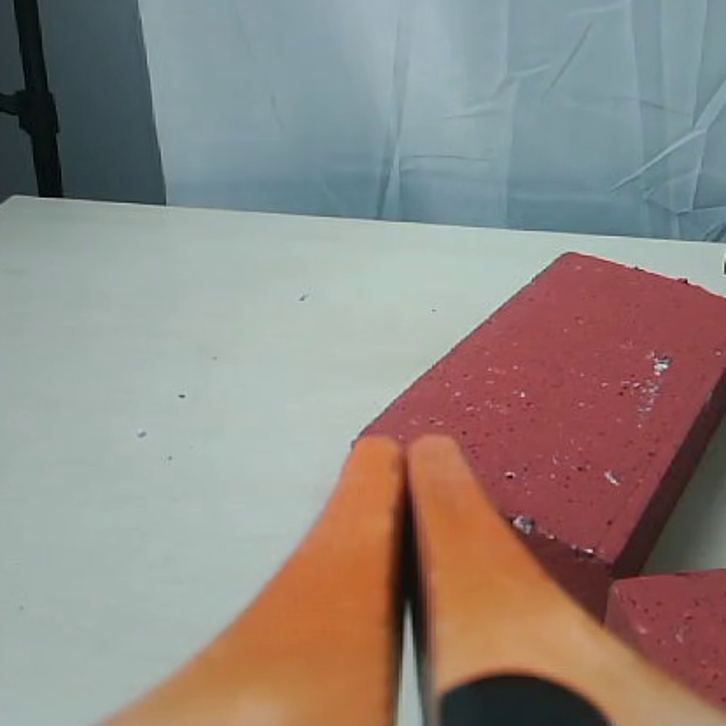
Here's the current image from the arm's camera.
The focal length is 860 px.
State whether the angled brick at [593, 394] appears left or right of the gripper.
Right
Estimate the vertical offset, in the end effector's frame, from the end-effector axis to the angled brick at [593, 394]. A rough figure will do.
5 in down
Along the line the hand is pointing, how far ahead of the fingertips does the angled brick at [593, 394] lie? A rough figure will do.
Approximately 10 in
